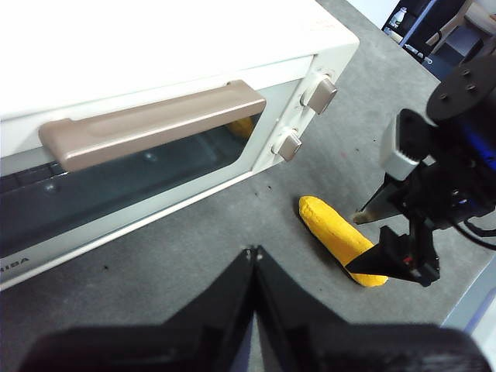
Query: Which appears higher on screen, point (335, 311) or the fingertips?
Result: The fingertips.
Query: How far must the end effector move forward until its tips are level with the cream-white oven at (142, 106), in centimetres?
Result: Around 9.4cm.
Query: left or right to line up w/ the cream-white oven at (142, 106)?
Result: Left.
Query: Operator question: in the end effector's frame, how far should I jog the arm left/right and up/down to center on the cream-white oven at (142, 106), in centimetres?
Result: Left by 6.3cm, then up by 4.4cm.
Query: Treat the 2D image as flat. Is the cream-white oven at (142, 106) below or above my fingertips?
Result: Above.
